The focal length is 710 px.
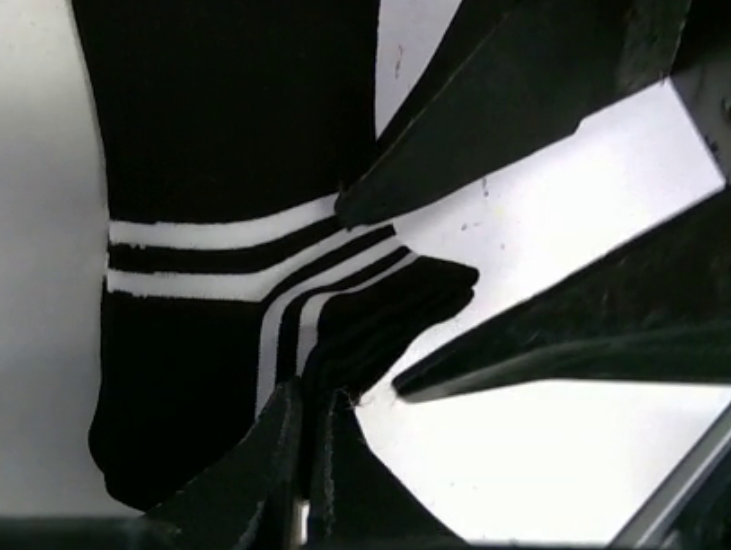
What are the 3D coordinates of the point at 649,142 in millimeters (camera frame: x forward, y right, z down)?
(304, 120, -55)

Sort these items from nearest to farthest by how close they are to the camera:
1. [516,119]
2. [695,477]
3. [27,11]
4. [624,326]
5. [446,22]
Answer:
[624,326]
[27,11]
[516,119]
[446,22]
[695,477]

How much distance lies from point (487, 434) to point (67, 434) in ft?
0.481

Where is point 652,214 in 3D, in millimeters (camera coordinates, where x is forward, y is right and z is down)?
(313, 126, -26)

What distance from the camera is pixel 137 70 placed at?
143 millimetres

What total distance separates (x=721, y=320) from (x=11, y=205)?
4.70 inches

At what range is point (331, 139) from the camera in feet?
0.589

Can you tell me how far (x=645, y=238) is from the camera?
0.332ft

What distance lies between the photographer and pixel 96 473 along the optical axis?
0.144 m

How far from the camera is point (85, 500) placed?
14.2 cm

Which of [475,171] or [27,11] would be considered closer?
[27,11]

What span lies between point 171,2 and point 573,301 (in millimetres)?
100

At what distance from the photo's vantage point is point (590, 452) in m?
0.293

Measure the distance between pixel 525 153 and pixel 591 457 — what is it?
17.9cm

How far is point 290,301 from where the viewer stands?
167 millimetres

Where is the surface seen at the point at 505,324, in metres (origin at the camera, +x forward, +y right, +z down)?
(0.123, 0.024, 0.009)

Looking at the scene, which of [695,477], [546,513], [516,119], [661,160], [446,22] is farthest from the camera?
[695,477]

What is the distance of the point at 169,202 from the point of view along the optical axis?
0.149 m

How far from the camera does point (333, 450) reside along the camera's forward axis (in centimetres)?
10.2

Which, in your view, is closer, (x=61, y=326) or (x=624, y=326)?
(x=624, y=326)

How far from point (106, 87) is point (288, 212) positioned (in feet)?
0.163

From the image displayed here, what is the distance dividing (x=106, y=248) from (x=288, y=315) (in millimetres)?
44

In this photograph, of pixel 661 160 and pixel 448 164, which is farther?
pixel 661 160
